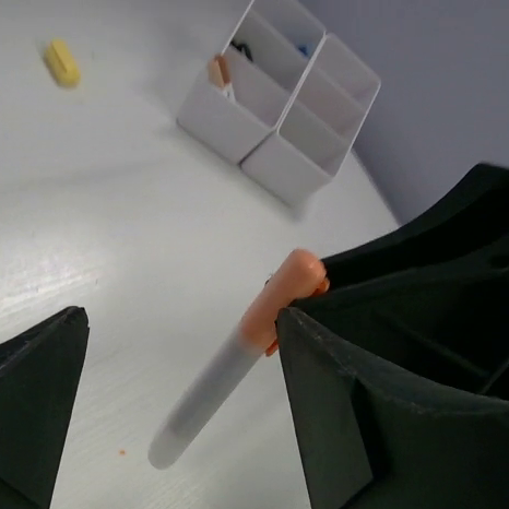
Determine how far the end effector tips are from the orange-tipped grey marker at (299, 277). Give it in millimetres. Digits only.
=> 48
